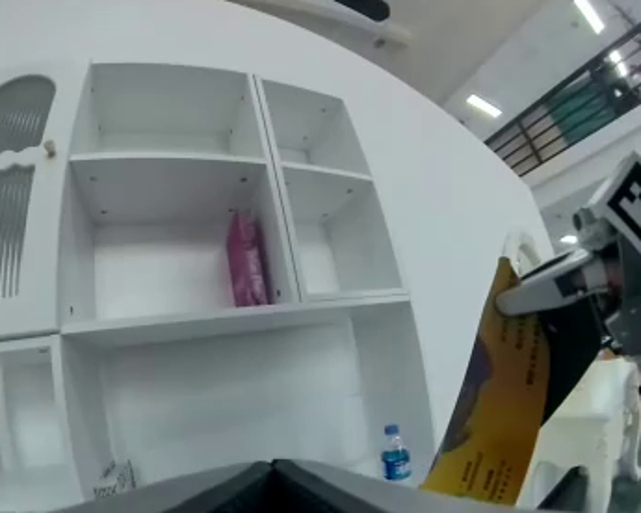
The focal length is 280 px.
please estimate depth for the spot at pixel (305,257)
84.4 centimeters
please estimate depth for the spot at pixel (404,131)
138.8 centimeters
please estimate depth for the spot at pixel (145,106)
66.7 centimeters
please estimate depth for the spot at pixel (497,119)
418.3 centimeters
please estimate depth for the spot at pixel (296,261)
53.7 centimeters
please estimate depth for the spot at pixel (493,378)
23.8 centimeters
